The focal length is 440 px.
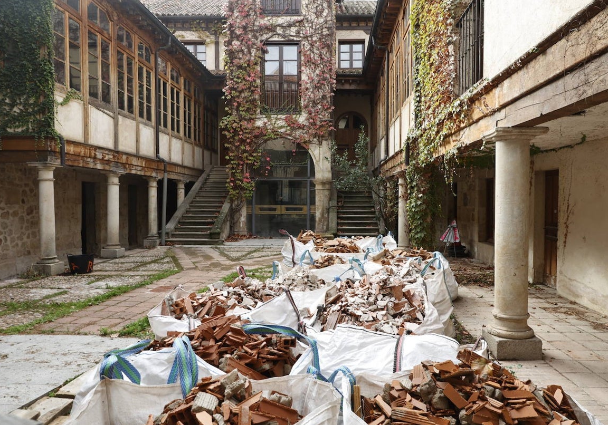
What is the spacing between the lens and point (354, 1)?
77.9 feet

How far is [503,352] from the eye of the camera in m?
4.28

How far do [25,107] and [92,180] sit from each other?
4.74 metres

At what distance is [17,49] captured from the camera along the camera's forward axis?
8586 millimetres

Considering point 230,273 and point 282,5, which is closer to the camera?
point 230,273

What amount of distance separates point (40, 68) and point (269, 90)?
9.26m

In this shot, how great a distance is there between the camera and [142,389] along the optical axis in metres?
2.10

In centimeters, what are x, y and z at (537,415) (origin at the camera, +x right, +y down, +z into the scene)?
(104, 91, 196)

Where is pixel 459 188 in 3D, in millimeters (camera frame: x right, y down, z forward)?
(4334, -667, 12231)

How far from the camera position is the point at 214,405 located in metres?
1.89

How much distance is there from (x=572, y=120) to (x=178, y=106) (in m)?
14.4

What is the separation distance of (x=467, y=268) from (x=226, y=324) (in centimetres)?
797

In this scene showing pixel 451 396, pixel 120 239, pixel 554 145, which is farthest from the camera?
pixel 120 239

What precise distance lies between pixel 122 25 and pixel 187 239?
21.9 ft

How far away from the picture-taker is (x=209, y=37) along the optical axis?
67.4 ft

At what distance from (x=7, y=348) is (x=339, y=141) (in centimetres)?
1798

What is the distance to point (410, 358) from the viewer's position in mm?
2716

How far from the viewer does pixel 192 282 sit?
8298 millimetres

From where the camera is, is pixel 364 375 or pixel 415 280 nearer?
pixel 364 375

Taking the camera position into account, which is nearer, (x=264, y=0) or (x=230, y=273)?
(x=230, y=273)

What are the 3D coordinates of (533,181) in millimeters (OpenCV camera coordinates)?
(4225, -568, 8076)

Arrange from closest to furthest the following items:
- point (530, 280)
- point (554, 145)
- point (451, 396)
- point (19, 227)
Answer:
point (451, 396) < point (554, 145) < point (530, 280) < point (19, 227)

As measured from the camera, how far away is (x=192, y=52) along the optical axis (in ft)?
68.5
